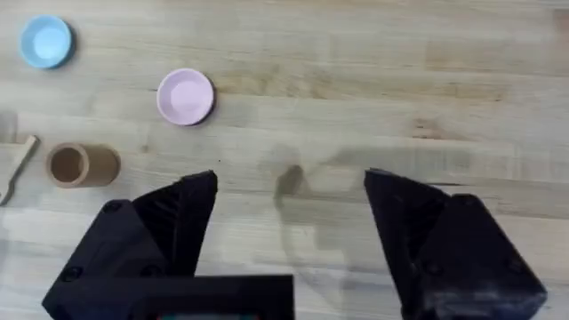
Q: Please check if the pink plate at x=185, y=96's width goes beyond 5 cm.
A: yes
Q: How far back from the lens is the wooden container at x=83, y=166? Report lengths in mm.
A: 443 mm
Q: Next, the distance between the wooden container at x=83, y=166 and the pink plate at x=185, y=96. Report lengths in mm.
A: 168 mm
